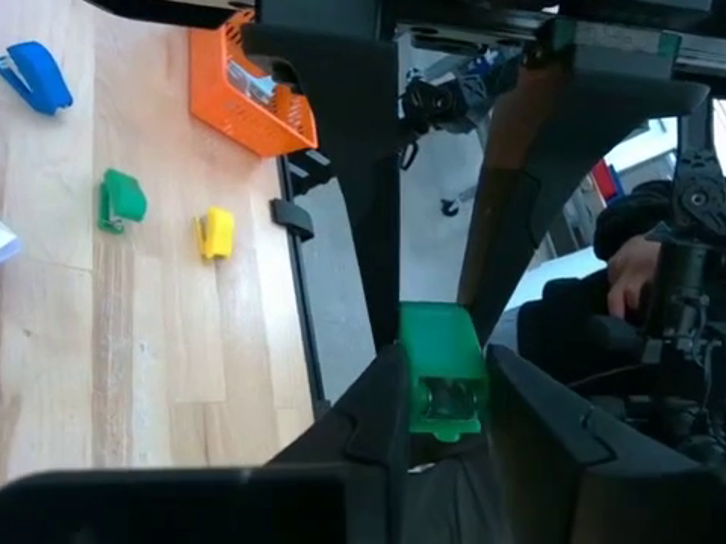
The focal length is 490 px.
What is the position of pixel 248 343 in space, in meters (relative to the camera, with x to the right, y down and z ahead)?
(-0.088, 0.056, 0.388)

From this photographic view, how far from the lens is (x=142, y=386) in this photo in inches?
11.97

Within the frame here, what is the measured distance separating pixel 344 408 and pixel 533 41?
0.089m

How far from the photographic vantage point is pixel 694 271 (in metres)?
0.513

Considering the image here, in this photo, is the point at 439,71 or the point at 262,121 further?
the point at 439,71

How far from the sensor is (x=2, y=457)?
235 mm

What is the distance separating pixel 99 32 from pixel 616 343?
63.7 cm

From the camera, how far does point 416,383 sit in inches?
3.75

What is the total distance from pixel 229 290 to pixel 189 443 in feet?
0.398

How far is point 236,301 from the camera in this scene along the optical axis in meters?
0.394

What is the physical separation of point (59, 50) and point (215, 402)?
0.261 m

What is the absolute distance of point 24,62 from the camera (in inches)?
11.74

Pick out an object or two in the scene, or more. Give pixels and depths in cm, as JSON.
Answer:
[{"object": "green block", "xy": [440, 363], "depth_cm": 9.9}]

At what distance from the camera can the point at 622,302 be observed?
2.034ft

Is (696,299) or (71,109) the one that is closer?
(71,109)

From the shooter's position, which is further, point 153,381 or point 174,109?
point 174,109

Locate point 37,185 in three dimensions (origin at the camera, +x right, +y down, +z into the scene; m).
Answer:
(-0.189, -0.050, 0.297)

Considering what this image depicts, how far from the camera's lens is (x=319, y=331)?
18.51 inches
